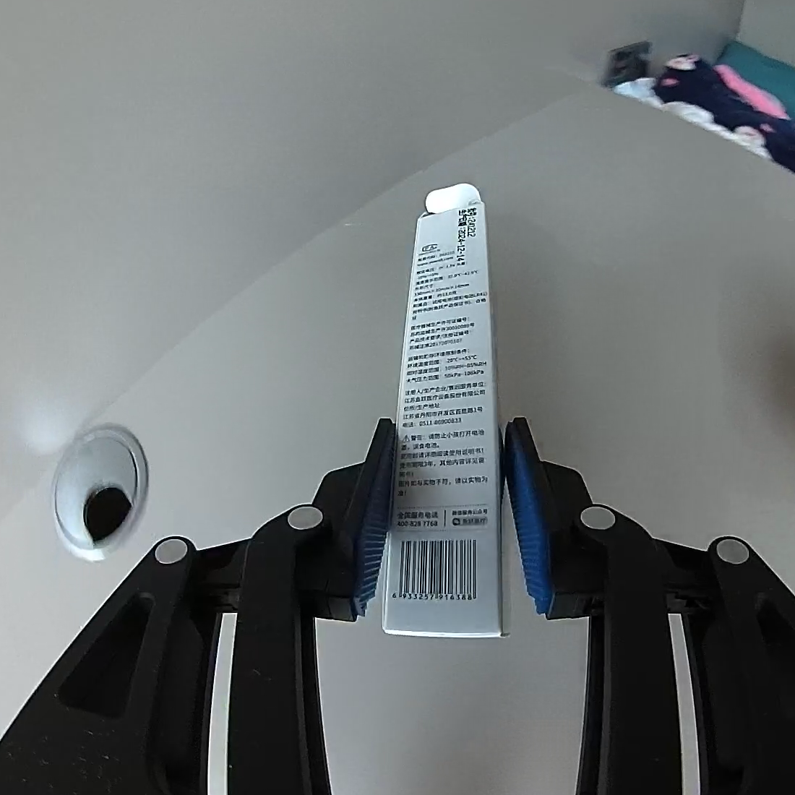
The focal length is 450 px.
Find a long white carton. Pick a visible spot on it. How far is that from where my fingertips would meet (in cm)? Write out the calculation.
Where the fingertips would meet: at (451, 452), depth ~ 13.1 cm
Long white carton: at (441, 590), depth ~ 8.9 cm
Forward = object depth - fingertip depth = 8.9 - 13.1 = -4.2 cm
Right of the fingertips ~ -0.2 cm
Down from the fingertips ~ 2.2 cm
Straight-line distance = sqrt(forward**2 + right**2 + down**2) = sqrt((-4.2)**2 + (-0.2)**2 + 2.2**2) = 4.7 cm
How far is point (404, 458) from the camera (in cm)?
11.3
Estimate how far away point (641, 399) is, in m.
0.201
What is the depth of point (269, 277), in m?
0.244
